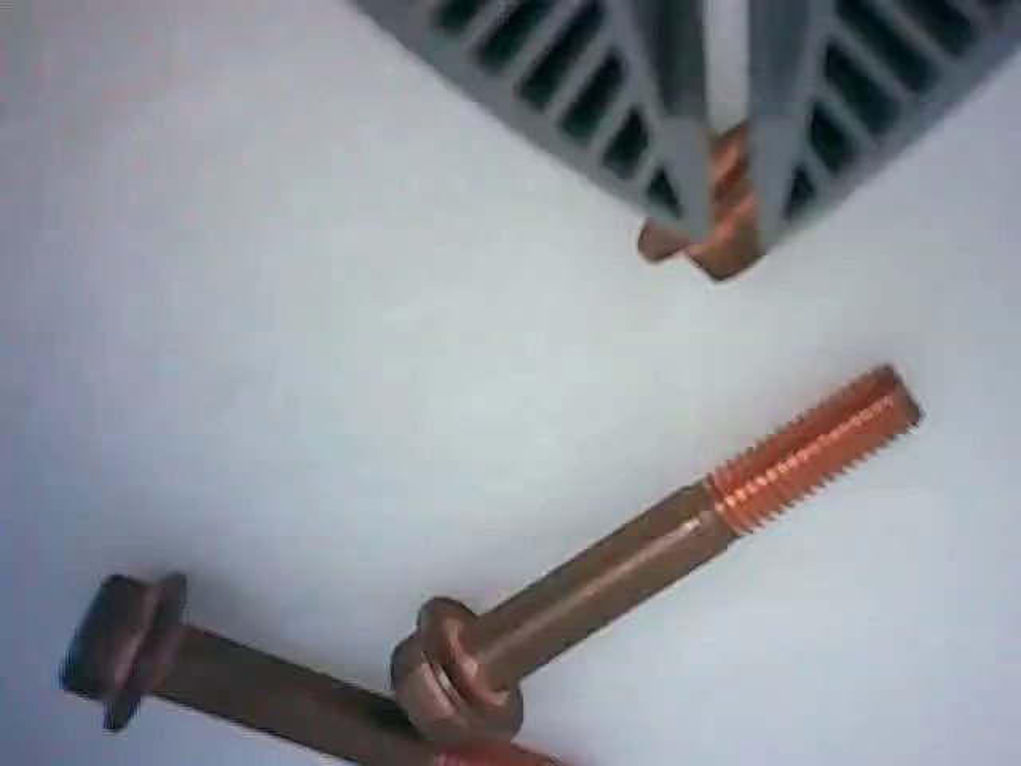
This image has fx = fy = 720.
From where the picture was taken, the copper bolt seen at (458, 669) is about 5.4 cm away.
